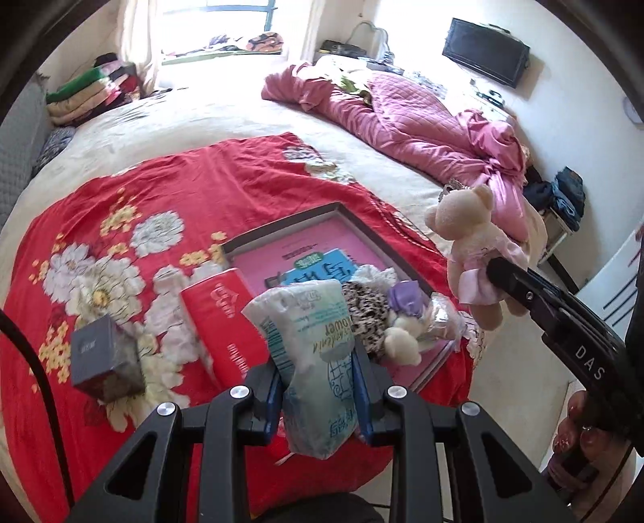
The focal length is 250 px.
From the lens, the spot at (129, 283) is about 0.293 m away.
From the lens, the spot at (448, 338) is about 0.279 m away.
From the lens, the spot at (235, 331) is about 0.205 m away.
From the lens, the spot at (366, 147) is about 0.715 m away.
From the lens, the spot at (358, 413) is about 0.084 m away.
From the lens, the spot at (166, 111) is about 0.771 m away.
